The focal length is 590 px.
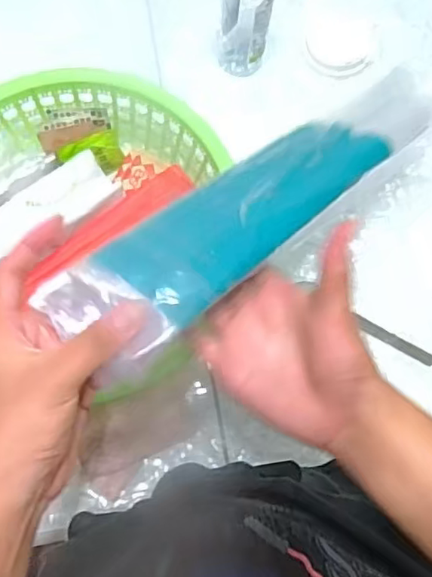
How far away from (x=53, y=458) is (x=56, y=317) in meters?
0.078

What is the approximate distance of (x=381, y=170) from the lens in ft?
2.254

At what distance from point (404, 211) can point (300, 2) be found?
29.4 centimetres

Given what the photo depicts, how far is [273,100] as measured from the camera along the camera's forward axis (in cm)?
69.3

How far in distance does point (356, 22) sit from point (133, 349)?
1.914ft

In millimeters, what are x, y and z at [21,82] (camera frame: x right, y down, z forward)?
(-193, -204, 575)

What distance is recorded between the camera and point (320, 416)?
0.379 m

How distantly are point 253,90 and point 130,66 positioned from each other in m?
0.152

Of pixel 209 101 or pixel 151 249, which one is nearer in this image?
pixel 151 249

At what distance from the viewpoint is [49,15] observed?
712mm

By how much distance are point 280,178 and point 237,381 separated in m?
0.139

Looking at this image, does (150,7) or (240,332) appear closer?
(240,332)

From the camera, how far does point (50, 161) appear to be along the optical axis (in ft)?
1.981

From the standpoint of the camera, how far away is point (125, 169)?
641 millimetres

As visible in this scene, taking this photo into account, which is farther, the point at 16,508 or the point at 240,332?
the point at 240,332

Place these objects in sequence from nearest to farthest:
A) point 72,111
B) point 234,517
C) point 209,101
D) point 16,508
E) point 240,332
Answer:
point 16,508 → point 234,517 → point 240,332 → point 72,111 → point 209,101

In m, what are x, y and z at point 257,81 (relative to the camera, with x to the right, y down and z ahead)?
(0.050, -0.249, 0.703)

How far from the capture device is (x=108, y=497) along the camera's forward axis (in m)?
0.609

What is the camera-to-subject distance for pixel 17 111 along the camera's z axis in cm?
60.3

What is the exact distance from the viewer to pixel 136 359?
33.7 cm

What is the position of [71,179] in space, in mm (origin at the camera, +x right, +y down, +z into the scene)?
(-147, -111, 596)

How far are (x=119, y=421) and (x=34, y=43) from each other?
18.19 inches

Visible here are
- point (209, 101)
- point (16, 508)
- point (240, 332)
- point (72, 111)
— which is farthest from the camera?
point (209, 101)
